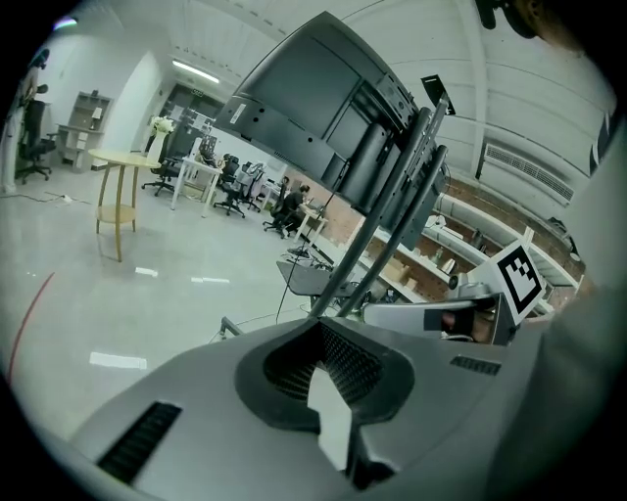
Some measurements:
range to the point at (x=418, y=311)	4.2 inches
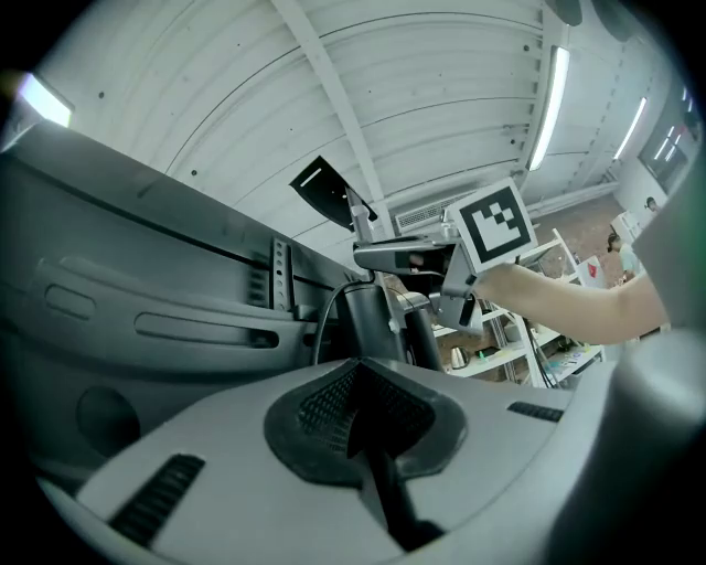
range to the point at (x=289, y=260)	9.0 inches
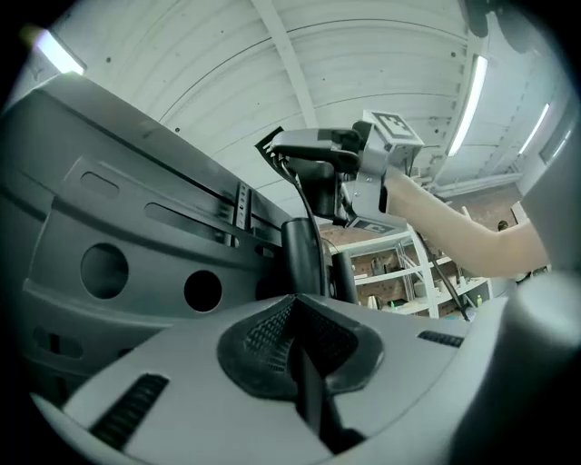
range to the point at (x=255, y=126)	47.7 inches
